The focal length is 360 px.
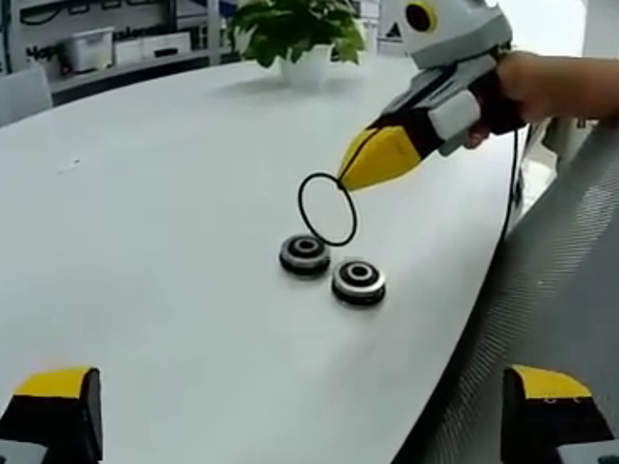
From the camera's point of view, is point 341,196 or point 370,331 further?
point 341,196

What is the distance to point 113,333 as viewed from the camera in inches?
9.30

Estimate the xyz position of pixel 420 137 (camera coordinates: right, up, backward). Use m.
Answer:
(0.066, 0.055, -0.199)

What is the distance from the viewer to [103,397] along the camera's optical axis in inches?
7.47

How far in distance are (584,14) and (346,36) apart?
541.1cm

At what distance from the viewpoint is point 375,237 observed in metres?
0.351

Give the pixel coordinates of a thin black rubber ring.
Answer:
(328, 210)

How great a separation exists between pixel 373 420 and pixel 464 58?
0.244 meters

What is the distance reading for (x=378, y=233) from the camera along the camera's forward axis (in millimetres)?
356

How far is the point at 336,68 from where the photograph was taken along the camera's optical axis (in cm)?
127.2

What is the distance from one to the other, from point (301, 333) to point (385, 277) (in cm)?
7.9

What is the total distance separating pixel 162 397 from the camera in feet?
0.648

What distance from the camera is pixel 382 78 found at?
1118mm

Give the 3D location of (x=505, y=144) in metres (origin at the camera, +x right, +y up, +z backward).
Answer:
(0.389, 0.169, -0.617)

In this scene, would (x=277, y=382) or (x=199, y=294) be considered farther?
(x=199, y=294)

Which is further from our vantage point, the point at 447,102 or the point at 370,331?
the point at 370,331

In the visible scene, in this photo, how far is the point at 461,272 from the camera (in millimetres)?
307

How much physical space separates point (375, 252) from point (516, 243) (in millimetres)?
155
